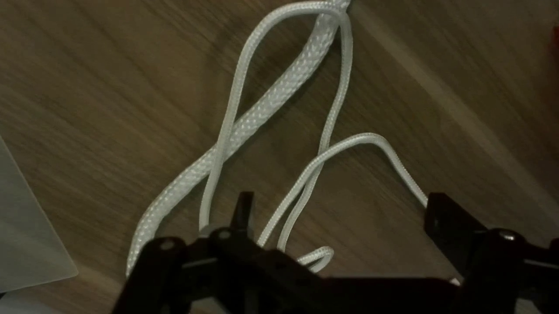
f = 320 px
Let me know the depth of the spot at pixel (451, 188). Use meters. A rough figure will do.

around 0.24 m

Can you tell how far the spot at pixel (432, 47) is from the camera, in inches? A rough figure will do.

around 8 in

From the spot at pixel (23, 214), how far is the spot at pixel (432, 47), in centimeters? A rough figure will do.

around 30 cm

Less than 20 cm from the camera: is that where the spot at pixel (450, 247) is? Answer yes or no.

yes

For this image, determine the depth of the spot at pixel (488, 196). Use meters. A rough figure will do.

around 0.24 m

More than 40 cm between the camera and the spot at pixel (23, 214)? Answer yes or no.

no

